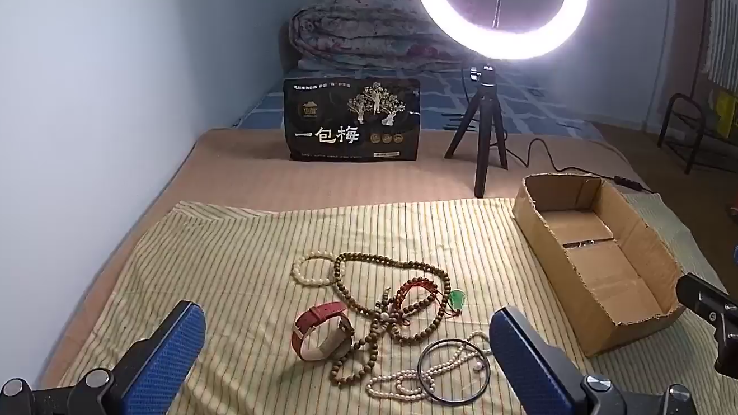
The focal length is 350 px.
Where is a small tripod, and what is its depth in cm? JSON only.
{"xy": [485, 112], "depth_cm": 49.1}
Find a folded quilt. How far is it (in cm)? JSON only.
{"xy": [358, 29], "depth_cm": 112.7}
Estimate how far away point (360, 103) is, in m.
0.567
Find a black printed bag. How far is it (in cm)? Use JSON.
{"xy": [353, 121], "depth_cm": 58.2}
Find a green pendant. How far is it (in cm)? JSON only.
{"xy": [456, 300], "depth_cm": 35.1}
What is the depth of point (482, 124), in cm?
49.8
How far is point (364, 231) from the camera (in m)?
0.455
